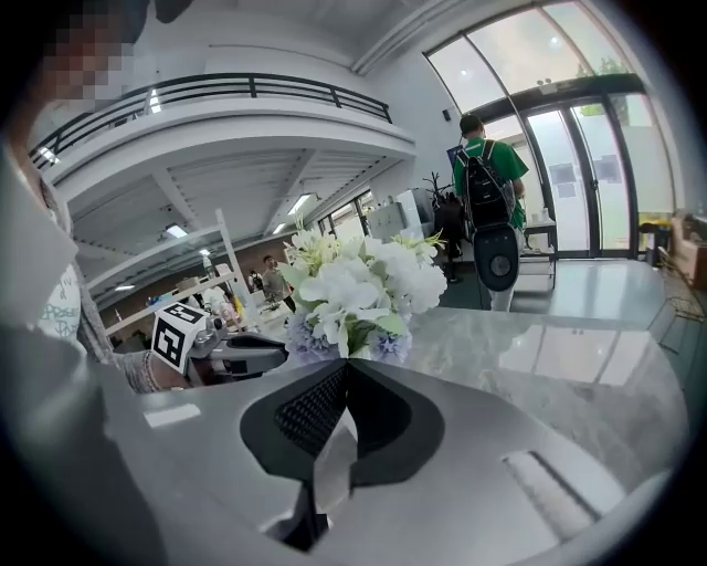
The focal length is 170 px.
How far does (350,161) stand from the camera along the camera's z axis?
295.5cm

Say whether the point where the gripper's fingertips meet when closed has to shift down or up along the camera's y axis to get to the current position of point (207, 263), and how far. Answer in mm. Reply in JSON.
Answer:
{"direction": "up", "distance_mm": 169}

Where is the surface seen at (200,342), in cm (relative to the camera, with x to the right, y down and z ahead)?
(-19.6, 8.5, 16.7)

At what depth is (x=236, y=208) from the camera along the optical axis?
3.039 meters

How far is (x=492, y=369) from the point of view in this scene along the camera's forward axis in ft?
0.939

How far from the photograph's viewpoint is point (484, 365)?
12.09 inches

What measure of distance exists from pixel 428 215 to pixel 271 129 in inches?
110.18

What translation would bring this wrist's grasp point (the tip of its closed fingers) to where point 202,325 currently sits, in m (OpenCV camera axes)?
(-0.207, 0.017, 0.084)

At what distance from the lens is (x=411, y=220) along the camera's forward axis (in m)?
2.949

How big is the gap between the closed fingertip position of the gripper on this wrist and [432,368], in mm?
385

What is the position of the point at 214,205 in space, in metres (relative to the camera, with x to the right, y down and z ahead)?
(-2.513, -1.344, 2.453)

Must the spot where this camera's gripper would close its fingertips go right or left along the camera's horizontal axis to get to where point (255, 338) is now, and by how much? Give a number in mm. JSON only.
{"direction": "left", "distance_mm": 144}

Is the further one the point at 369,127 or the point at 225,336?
the point at 369,127

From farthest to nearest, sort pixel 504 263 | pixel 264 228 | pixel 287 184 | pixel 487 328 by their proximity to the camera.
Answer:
pixel 264 228
pixel 287 184
pixel 504 263
pixel 487 328

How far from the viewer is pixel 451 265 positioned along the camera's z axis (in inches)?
95.42

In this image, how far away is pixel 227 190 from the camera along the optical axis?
223.8 centimetres

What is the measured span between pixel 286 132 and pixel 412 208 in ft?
7.641

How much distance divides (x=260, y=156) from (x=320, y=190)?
2.335 meters

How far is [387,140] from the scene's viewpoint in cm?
219.9

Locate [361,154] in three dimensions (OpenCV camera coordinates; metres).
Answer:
(0.218, -2.333, 2.740)

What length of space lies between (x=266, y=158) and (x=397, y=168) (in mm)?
2537

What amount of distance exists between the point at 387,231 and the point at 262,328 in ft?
9.646

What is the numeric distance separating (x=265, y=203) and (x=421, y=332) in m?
4.197

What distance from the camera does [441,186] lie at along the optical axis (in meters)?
2.578

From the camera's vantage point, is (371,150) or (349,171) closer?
(371,150)

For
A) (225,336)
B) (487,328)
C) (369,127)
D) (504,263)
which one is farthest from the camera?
(369,127)

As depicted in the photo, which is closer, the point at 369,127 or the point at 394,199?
the point at 369,127
